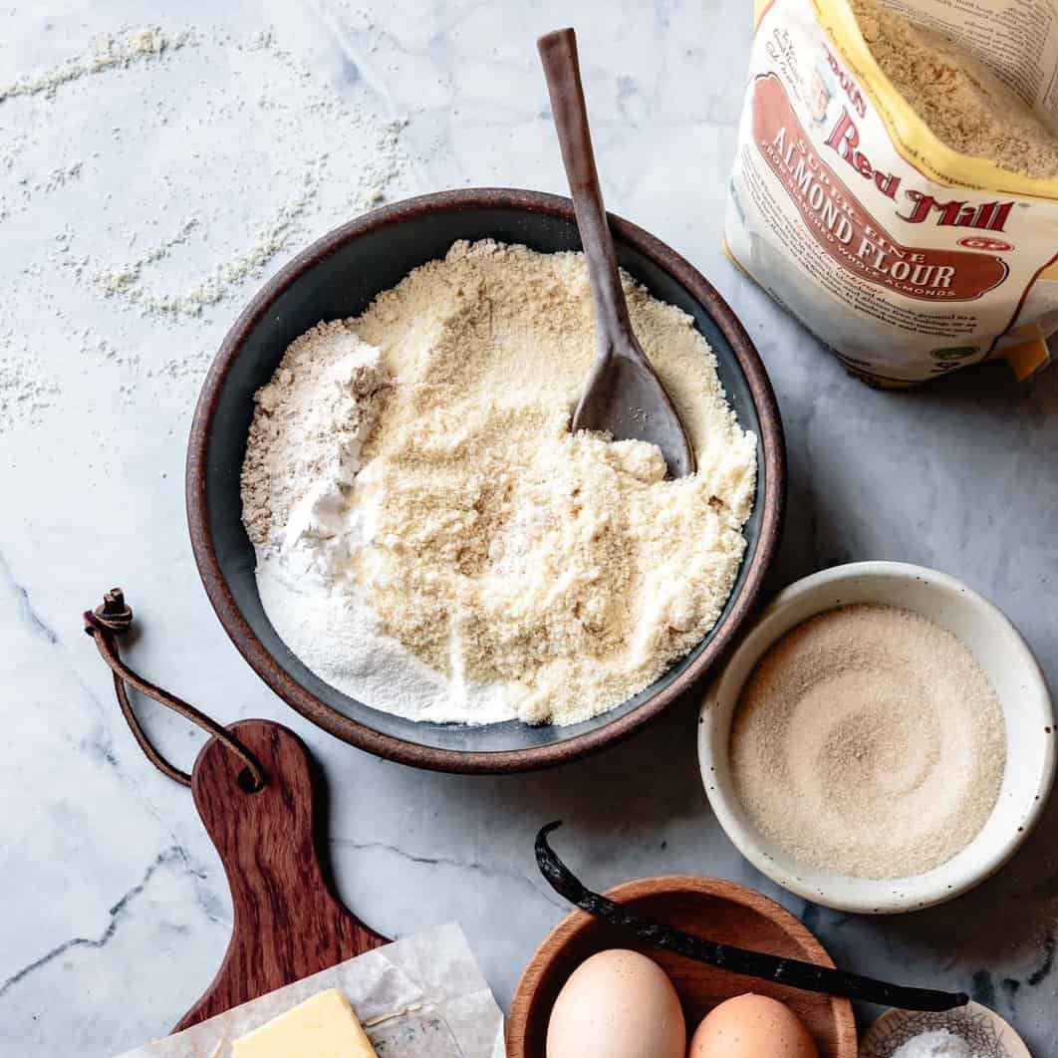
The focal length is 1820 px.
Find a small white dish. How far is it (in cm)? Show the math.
Location: (1003, 680)
Opposite edges: (752, 863), (1012, 627)
Apparent span = √((1012 − 752)² + (863 − 627)²) = 351 px
Real span ≈ 11.3 cm
Depth = focal length × real span ÷ apparent span = 1820 × 11.3 ÷ 351 = 58.6 cm
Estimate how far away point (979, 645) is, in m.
0.60
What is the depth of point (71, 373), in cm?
63.6
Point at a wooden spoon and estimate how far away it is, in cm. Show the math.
Location: (619, 346)
Opposite edges: (552, 32), (672, 475)
Apparent span = √((672 − 552)² + (475 − 32)²) = 459 px
Real span ≈ 14.8 cm
Depth = focal length × real span ÷ apparent span = 1820 × 14.8 ÷ 459 = 58.7 cm
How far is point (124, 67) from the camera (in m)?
0.64
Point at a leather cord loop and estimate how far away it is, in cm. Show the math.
Location: (128, 677)
Opposite edges: (86, 612), (251, 792)
Apparent span = √((251 − 86)² + (792 − 612)²) = 244 px
Real span ≈ 8.4 cm
Depth = focal length × real span ÷ apparent span = 1820 × 8.4 ÷ 244 = 62.7 cm
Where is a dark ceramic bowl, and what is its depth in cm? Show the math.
Location: (349, 293)
Opposite edges: (367, 750), (519, 194)
Apparent span = √((519 − 367)² + (750 − 194)²) = 576 px
Real span ≈ 18.5 cm
Depth = focal length × real span ÷ apparent span = 1820 × 18.5 ÷ 576 = 58.5 cm
